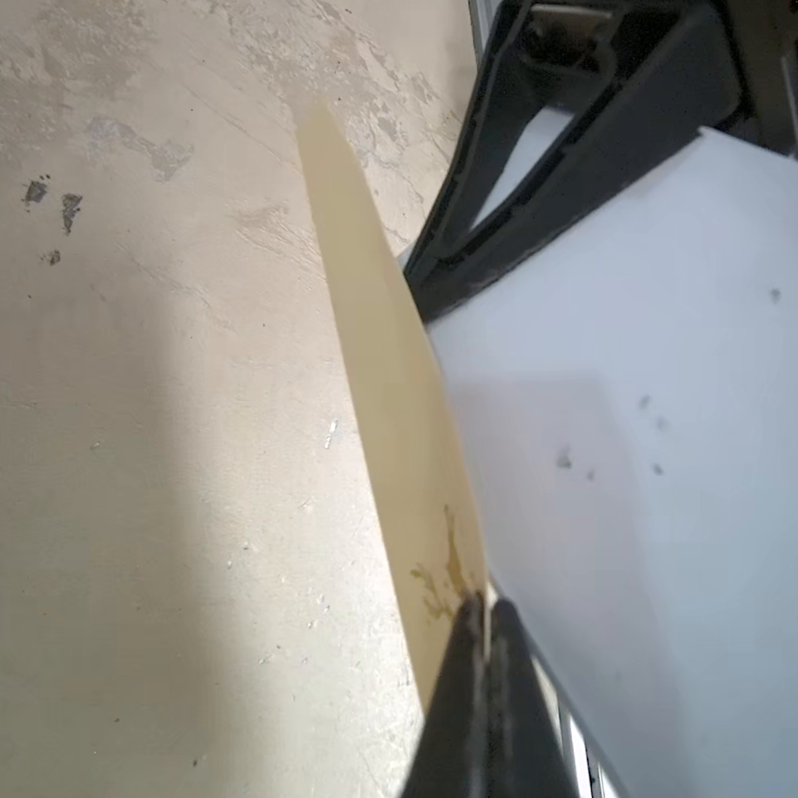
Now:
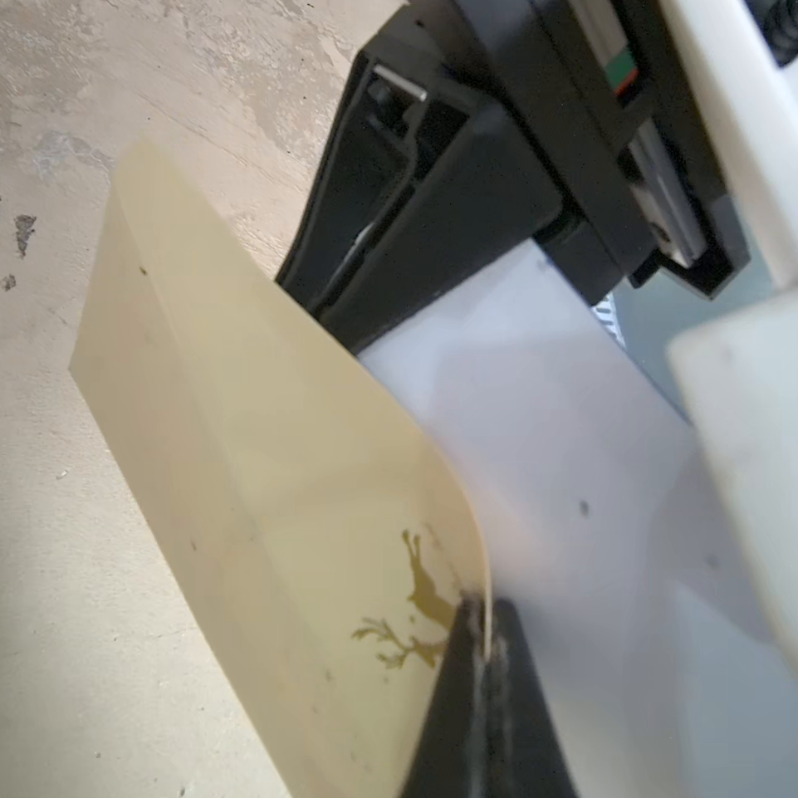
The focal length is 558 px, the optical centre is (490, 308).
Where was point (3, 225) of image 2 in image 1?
[51, 202]
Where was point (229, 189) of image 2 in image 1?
[265, 182]
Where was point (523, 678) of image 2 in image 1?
on the gripper
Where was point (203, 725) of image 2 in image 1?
[218, 699]
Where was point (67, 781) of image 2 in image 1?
[86, 743]
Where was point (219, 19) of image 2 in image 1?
[262, 19]
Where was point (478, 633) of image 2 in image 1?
on the gripper
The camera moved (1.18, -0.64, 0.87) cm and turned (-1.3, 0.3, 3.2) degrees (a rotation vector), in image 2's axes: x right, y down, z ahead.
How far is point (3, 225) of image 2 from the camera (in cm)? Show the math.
In image 1: (51, 202)
Lens distortion: small
Without the rotation = (51, 202) rotated by (1.3, -0.3, -3.2) degrees = (39, 213)
Parallax in x = 39 − 3 = 36 px
Pixels from centre = 39 − 490 = -451 px
Depth = (focal length × move right − pixels from centre × move ahead) / parallax = (558 × 1.18 − (-451) × 0.87) / 36 = (658.44 − (-392.37)) / 36 = 1050.81 / 36 = 29.2 cm
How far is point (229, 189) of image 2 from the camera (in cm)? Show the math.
In image 1: (265, 182)
Lens distortion: small, but non-square pixels can throw off triangulation
Depth ≈ 35.4 cm
